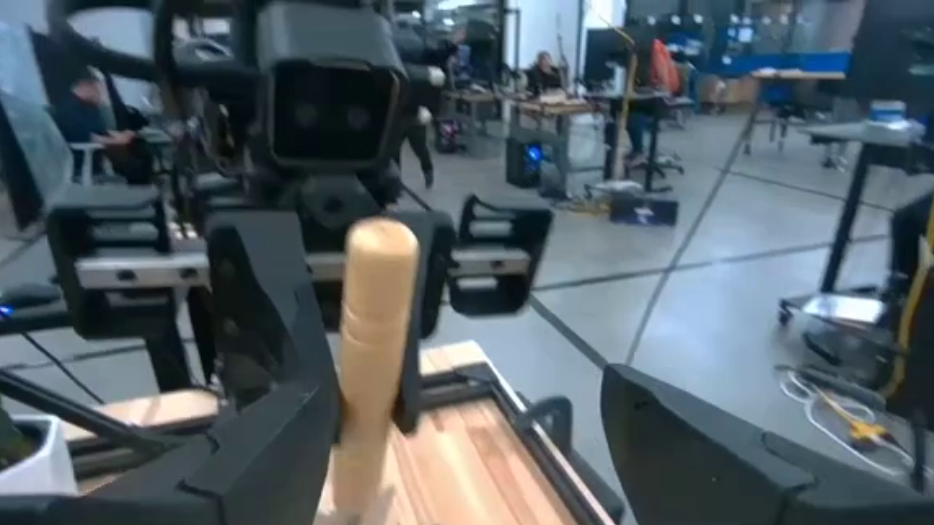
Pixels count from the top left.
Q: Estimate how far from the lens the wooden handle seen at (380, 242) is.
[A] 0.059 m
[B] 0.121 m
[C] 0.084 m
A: [B]
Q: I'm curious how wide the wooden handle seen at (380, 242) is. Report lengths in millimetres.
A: 16 mm
